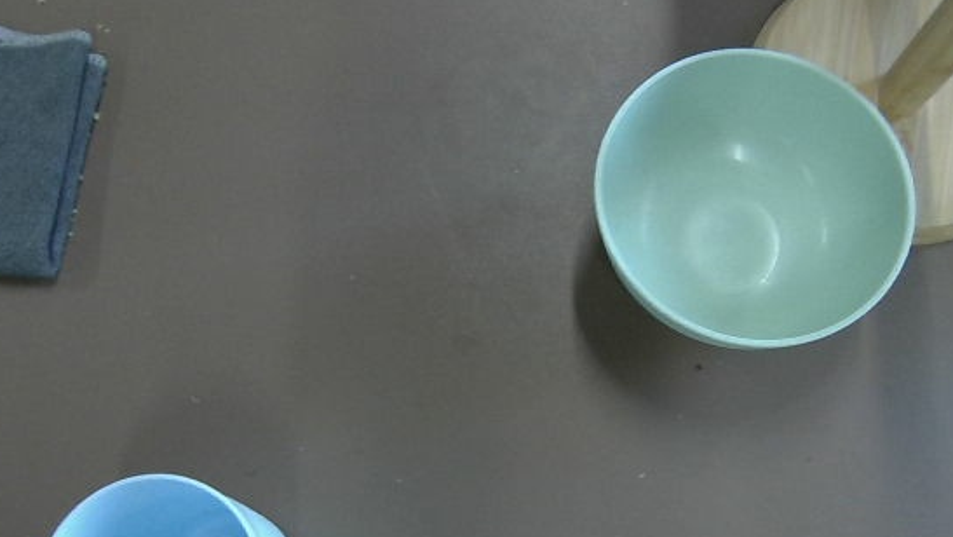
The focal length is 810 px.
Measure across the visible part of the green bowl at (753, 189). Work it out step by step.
Physical size: about 13.3 cm
Edges: (596, 198), (913, 198)
Apparent size = 913 - 596 = 317 px
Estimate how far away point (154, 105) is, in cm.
40.0
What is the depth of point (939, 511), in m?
0.366
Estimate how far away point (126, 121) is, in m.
0.398
